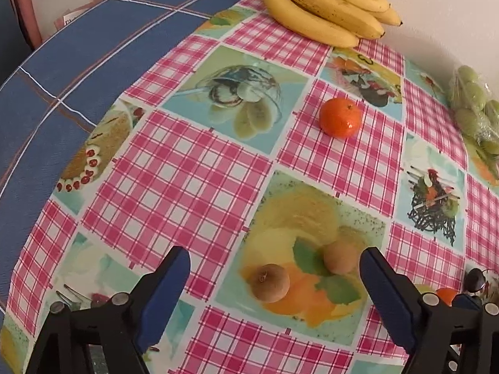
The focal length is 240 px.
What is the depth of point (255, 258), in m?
0.17
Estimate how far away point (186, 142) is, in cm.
19.5
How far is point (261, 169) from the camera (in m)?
0.20
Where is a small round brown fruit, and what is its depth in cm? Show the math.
Position in the image: (268, 282)
Edge pixels: (250, 289), (289, 277)
Apparent span = sqrt((289 - 250)^2 + (289 - 277)^2) = 41 px
Real span ≈ 2.6 cm
Distance = focal length * real span / apparent span = 240 * 2.6 / 41 = 15.2 cm
